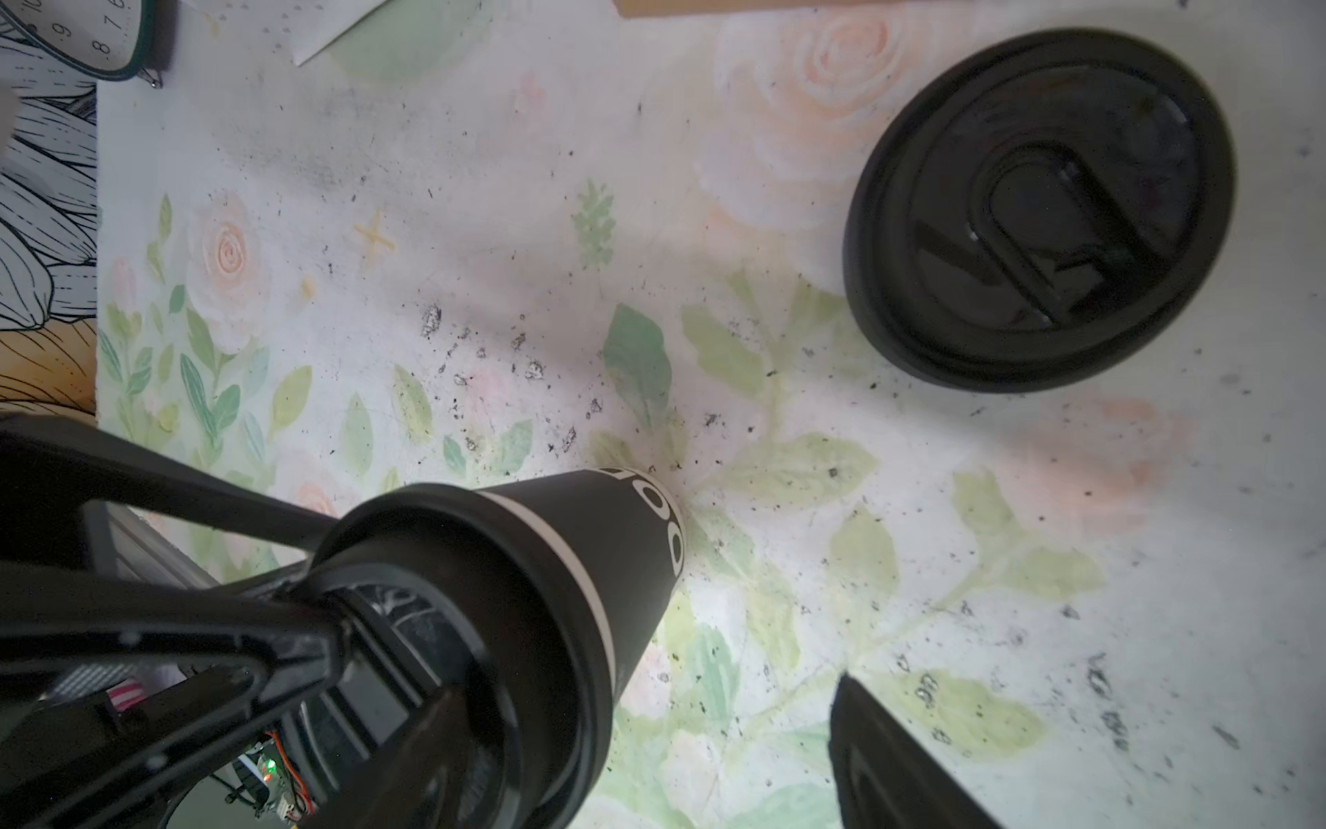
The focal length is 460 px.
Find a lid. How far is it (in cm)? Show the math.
Pixel: (1038, 222)
Edges: (945, 74), (1127, 354)
Span in the image = √((1127 - 945)² + (354 - 74)²) = 334 px
Actual span ≈ 8.6 cm
Depth = focal length · actual span / span in the image = 460 · 8.6 / 334 = 11.8 cm
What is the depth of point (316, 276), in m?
0.282
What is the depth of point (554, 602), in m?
0.103
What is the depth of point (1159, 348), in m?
0.141
